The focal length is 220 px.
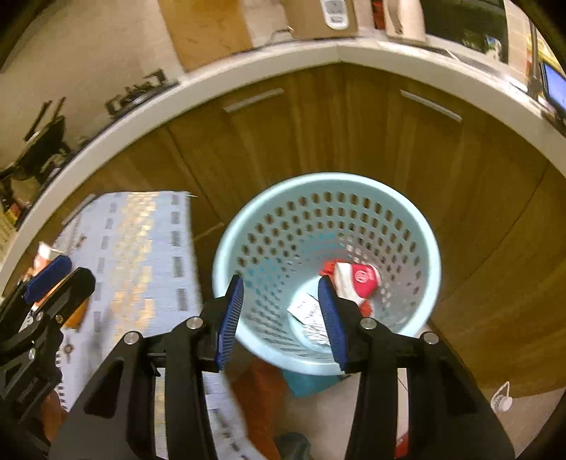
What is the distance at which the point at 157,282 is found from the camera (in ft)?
0.624

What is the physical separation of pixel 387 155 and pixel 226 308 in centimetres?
55.9

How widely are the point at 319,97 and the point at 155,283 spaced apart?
0.543 metres

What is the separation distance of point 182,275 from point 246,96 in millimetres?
400

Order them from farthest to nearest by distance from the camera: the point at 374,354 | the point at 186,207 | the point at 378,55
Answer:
the point at 378,55 > the point at 186,207 > the point at 374,354

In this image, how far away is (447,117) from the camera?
0.270 meters

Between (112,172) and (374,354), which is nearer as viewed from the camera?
(374,354)

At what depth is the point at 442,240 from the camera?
0.436m

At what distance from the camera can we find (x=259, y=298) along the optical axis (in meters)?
0.326

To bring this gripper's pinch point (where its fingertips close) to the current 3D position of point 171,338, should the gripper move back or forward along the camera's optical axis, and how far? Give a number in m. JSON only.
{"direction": "back", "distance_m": 0.065}

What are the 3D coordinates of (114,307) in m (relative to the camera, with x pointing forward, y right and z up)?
(0.172, -0.181, -0.084)

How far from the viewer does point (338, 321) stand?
85 mm

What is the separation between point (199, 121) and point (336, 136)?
398 millimetres

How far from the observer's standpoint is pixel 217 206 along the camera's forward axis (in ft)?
1.893

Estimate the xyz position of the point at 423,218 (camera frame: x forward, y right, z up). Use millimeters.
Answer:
(233, 179, 14)

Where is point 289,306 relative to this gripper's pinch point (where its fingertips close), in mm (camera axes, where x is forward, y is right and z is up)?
(289, 14, -117)

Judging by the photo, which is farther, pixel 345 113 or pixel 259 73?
pixel 345 113

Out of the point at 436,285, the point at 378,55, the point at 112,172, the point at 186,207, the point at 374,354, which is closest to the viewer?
the point at 374,354

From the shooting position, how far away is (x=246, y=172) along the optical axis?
0.550 m

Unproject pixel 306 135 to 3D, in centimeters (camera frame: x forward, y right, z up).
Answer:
(55.4, 6.7, 25.7)

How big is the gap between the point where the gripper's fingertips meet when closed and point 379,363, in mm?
79

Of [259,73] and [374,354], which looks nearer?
[374,354]

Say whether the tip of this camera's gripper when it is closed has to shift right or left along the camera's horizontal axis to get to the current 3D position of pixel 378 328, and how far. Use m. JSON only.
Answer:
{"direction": "right", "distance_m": 0.038}

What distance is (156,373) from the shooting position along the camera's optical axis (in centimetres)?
6.0

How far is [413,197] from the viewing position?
48.4 centimetres

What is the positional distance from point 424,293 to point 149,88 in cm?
81.4

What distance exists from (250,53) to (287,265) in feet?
2.042
